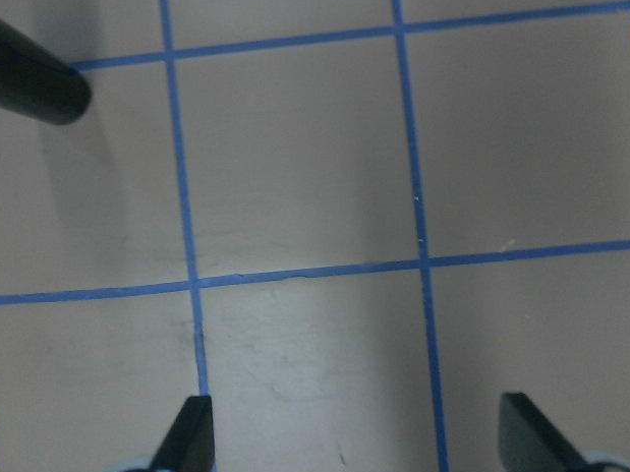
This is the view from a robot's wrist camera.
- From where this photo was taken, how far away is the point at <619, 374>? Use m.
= 0.48
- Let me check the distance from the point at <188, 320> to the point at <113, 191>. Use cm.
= 16
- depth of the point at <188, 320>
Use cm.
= 50
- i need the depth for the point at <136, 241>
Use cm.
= 50
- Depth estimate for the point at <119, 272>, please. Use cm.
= 50
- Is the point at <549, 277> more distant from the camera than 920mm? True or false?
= False.
